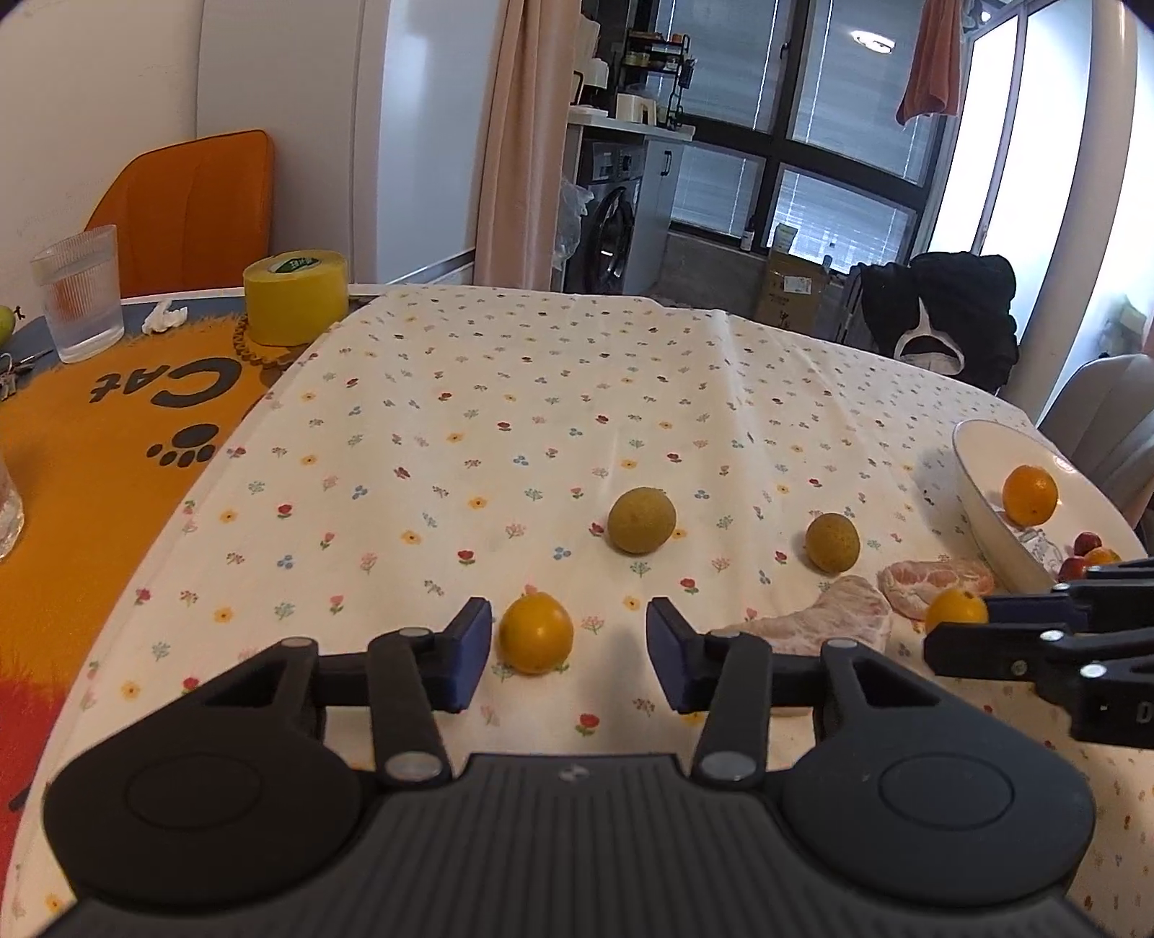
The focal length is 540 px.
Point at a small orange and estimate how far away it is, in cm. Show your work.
Pixel: (536, 634)
Opposite edges: (535, 592), (535, 676)
Size in pixels = 676 - 592 = 84 px
Actual size ~ 2.7 cm
Distance from the camera = focal length * actual size / size in pixels = 540 * 2.7 / 84 = 17.4 cm
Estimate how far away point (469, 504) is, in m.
0.227
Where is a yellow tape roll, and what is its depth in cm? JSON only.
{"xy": [294, 295], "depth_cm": 31.4}
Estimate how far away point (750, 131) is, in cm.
215.2
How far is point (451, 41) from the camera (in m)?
0.680
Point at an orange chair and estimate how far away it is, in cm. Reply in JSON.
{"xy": [195, 209], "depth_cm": 67.6}
